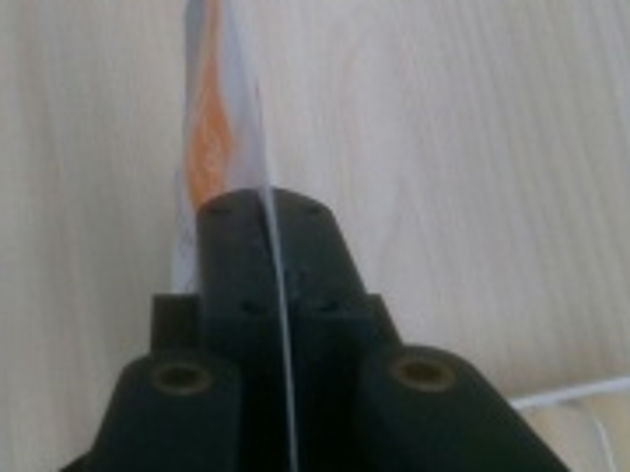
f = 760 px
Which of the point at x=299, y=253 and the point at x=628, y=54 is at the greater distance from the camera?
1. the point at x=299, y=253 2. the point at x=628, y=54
2

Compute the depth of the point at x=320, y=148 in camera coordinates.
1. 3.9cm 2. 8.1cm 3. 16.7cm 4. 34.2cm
4

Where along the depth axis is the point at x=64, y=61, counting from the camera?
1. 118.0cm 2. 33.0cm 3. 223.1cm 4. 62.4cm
2

